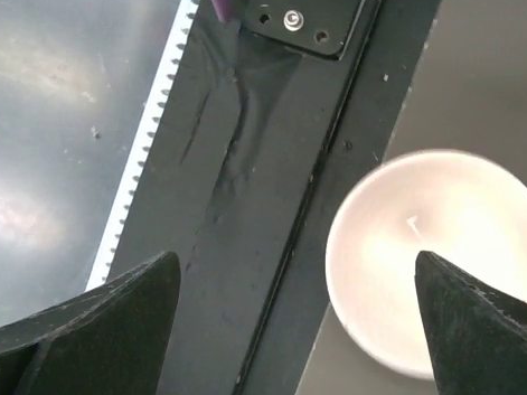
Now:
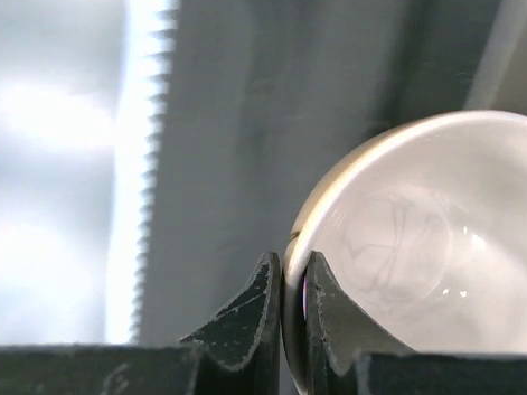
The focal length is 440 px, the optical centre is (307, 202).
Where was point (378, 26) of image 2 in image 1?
[309, 113]
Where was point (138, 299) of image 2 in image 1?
hidden
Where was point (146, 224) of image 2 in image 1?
[112, 249]
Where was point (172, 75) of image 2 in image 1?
[159, 133]
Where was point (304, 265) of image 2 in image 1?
on the gripper
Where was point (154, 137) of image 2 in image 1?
[135, 178]
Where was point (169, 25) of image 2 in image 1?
[163, 98]
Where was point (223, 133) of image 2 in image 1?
[191, 178]
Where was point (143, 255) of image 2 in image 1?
[104, 278]
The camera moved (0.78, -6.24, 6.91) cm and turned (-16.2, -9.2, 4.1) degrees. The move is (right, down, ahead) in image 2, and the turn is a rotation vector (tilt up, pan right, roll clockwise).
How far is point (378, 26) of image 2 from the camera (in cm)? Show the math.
Match in image 1: (309, 113)
Lens distortion: small
Without the rotation = (309, 113) rotated by (16.2, 9.2, -4.1) degrees = (373, -33)
Disparity in y = -33 - 26 = -59 px
Pixels from centre = -33 - 202 = -235 px
Depth = (focal length × move down - pixels from centre × move ahead) / disparity = (440 × (-6.24) - (-235) × 6.91) / (-59) = (-2745.6 - (-1623.85)) / (-59) = -1121.75 / (-59) = 19.0 cm
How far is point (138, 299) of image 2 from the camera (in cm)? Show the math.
Match in image 1: hidden, so can't triangulate
Depth by eye ≈ 28.1 cm
